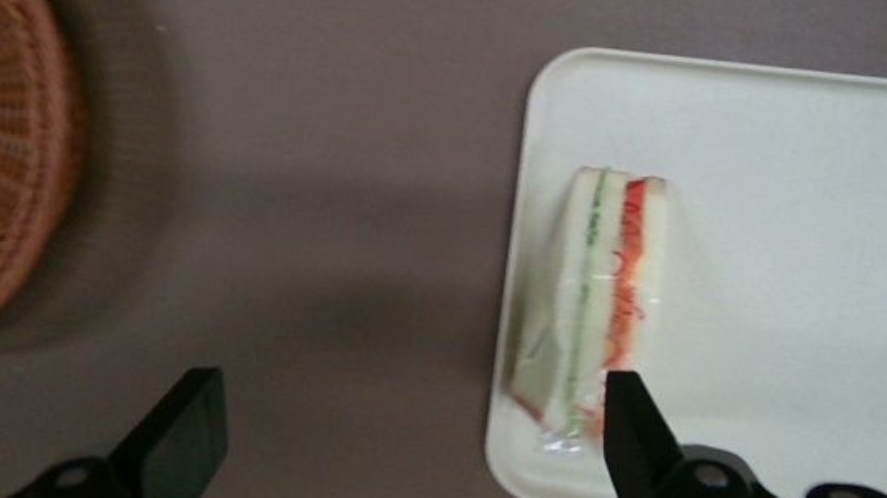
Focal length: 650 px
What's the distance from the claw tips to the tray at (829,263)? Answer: 28.0 cm
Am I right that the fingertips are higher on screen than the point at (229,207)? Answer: no
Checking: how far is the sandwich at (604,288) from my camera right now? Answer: 31.6 cm
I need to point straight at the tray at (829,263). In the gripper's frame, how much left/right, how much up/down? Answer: right: 21.0 cm / down: 3.0 cm
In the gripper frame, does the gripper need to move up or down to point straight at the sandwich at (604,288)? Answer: down
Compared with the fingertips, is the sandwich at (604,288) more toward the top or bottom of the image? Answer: top
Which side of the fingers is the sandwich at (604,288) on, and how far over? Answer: right: 8.0 cm
